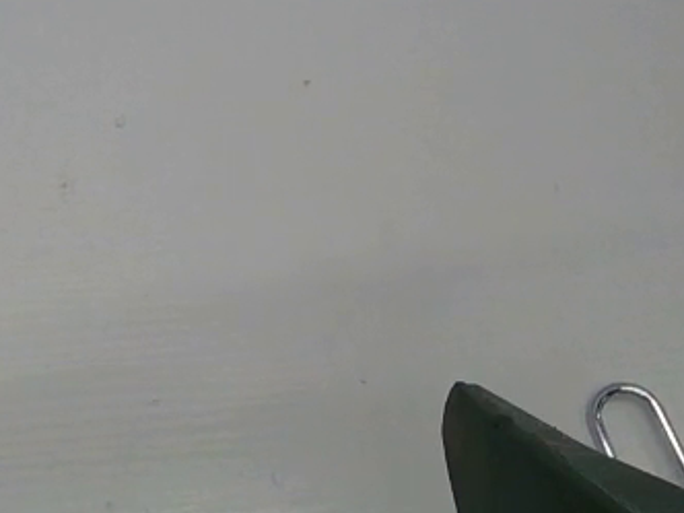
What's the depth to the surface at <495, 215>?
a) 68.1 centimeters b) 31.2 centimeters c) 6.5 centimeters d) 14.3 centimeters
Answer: b
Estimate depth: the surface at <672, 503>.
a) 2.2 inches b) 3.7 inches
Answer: b
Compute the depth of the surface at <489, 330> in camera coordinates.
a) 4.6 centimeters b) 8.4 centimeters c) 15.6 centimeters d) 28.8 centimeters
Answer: d
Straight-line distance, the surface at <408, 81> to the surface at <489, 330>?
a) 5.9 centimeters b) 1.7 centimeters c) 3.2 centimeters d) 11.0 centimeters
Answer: d
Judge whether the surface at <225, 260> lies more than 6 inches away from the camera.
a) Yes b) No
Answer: a
